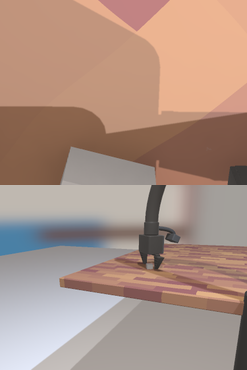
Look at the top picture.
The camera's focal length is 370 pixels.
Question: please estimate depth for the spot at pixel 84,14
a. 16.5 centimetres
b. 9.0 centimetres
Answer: b.

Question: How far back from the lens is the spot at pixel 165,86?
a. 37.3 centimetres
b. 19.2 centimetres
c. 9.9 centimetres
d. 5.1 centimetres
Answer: c.

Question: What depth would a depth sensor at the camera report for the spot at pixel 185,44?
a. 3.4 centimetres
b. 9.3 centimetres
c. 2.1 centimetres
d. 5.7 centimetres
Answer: b.

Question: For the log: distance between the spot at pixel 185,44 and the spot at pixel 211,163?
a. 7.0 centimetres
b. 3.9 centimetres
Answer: b.

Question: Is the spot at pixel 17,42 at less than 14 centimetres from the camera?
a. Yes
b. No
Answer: a.

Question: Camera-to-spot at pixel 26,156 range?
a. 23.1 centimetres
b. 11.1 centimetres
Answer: b.

